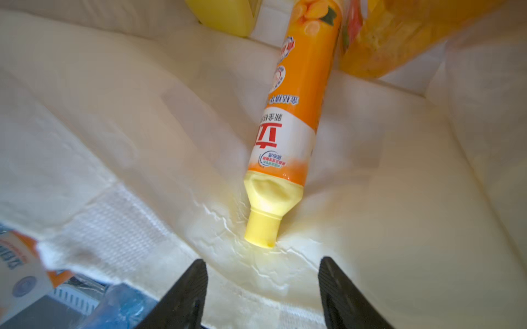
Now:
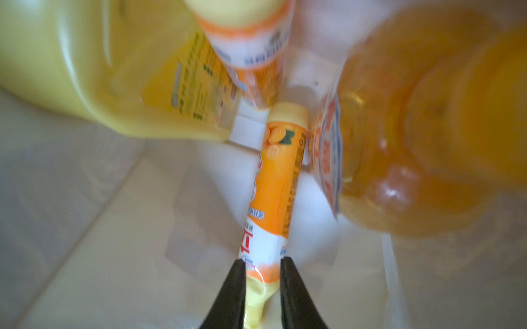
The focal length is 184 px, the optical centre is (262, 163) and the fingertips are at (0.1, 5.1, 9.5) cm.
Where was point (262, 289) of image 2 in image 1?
[291, 193]
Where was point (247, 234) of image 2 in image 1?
[272, 125]
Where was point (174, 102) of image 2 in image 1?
out of view
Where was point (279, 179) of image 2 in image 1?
[318, 61]
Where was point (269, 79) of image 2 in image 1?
out of view
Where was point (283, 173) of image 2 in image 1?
[322, 55]
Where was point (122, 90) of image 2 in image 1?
out of view
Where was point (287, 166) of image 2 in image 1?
[327, 48]
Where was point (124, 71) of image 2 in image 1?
out of view
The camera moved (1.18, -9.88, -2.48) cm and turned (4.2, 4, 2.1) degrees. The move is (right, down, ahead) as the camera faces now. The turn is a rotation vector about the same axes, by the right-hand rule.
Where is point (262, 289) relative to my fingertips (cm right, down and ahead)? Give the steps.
Same point in image 1: (291, 193)
Lens distortion: small
With the camera's turn undone = (291, 193) rotated by (-4.2, -4, -2.1) degrees = (280, 206)
Disparity in y = 206 - 289 = -83 px
Pixels from centre = 206 - 163 = 43 px
Depth = (focal length × move down - pixels from centre × move ahead) / disparity = (184 × (-9.88) - 43 × (-2.48)) / (-83) = (-1817.92 - (-106.64)) / (-83) = -1711.28 / (-83) = 20.6 cm
Right of the camera ≈ 0.1 cm
Down from the camera ≈ 13.2 cm
From the fingertips = (right, down, depth) - fingertips = (0.1, 13.2, 20.6) - (0.1, 5.1, 9.5) = (0.0, 8.1, 11.1) cm
Would the fingertips close on that exact spot? no
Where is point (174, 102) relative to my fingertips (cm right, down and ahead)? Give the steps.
Same point in image 1: out of view, so can't triangulate
Depth by eye ≈ 11.3 cm
Right of the camera ≈ -5.4 cm
Down from the camera ≈ -3.5 cm
From the fingertips = (right, down, depth) - fingertips = (-5.4, -3.5, 11.3) - (0.1, 5.1, 9.5) = (-5.5, -8.6, 1.8) cm
Would the fingertips close on that exact spot? no
